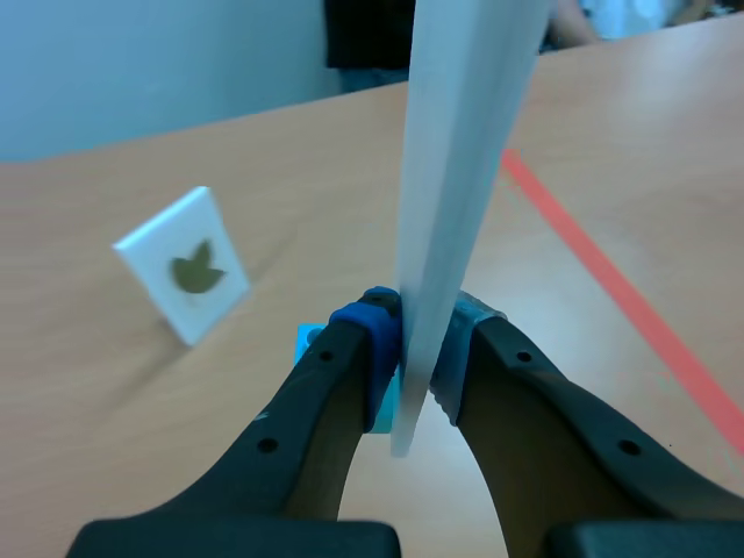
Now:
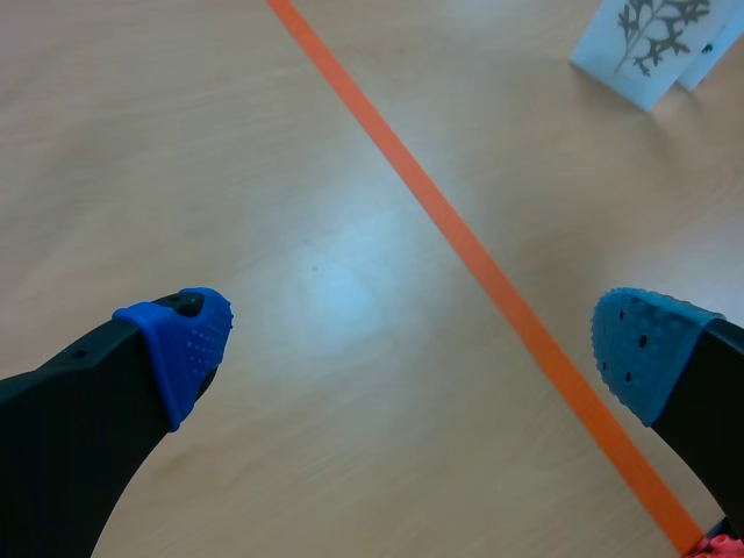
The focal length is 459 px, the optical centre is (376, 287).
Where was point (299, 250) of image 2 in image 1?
hidden
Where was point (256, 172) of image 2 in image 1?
hidden
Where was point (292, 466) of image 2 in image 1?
out of view
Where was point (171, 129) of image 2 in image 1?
hidden
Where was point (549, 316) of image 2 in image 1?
out of view
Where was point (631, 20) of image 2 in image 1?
out of view
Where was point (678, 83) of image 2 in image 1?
out of view
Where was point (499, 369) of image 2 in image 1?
out of view
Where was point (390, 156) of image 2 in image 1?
[670, 366]
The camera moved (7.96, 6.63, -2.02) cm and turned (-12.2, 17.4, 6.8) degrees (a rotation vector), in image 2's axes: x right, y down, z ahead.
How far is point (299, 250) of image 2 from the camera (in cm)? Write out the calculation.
Same point in image 1: hidden, so can't triangulate
Depth ~ 29.8 cm
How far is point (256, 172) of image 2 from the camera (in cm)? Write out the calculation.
Same point in image 1: hidden, so can't triangulate
Depth ~ 32.0 cm
